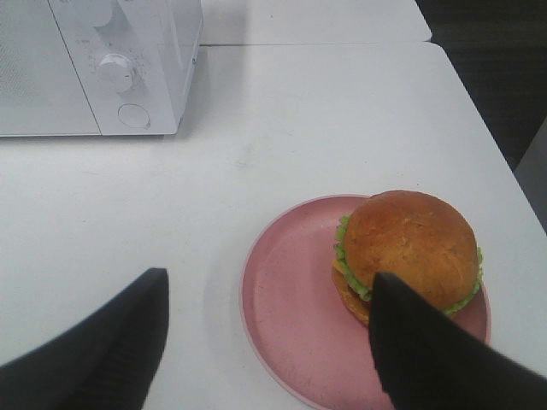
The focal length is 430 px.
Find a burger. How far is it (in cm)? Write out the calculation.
Location: (408, 246)
Edges: (332, 263), (479, 248)
Apparent size = √((479 − 332)² + (263 − 248)²) = 148 px
Physical size ≈ 11.4 cm
Distance from the camera = focal length × physical size / apparent size = 430 × 11.4 / 148 = 33.1 cm
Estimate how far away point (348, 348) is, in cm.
35.7
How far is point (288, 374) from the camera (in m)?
0.344
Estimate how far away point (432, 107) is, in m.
0.582
